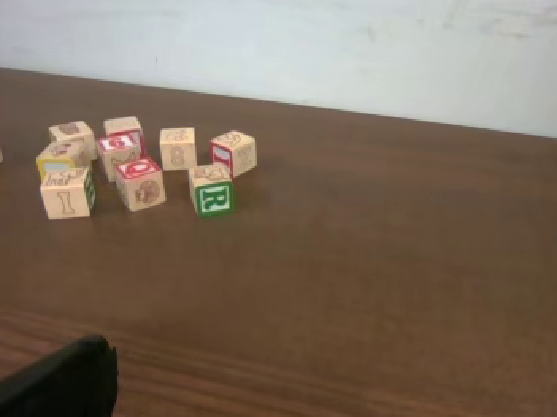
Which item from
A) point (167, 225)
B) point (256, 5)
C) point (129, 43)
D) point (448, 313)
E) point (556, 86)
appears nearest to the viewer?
point (448, 313)

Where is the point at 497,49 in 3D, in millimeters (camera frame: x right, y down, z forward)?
(243, -176, 533)

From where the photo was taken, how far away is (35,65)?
0.729 m

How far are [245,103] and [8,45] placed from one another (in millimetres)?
333

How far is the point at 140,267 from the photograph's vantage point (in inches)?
15.21

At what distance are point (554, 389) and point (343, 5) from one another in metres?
0.442

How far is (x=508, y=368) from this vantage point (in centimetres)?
29.8

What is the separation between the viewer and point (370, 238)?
0.408 m

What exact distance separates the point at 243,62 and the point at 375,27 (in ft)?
0.556

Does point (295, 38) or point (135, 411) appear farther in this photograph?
point (295, 38)

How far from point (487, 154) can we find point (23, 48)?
0.609m

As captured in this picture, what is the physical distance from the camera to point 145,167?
445 millimetres

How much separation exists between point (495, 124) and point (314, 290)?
35.6 cm

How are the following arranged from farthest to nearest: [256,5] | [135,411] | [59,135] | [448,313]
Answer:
[256,5] > [59,135] > [448,313] > [135,411]

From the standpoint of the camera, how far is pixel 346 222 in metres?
0.427

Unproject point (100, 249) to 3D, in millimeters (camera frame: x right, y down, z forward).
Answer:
(-127, 29, 403)

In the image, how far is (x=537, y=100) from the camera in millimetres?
549

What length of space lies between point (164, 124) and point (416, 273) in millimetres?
338

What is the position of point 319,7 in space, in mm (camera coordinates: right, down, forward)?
(47, -228, 570)

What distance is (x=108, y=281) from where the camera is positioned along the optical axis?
37.4 centimetres

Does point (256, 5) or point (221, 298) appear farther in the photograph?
point (256, 5)

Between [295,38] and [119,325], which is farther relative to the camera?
[295,38]

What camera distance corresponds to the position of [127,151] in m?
0.470
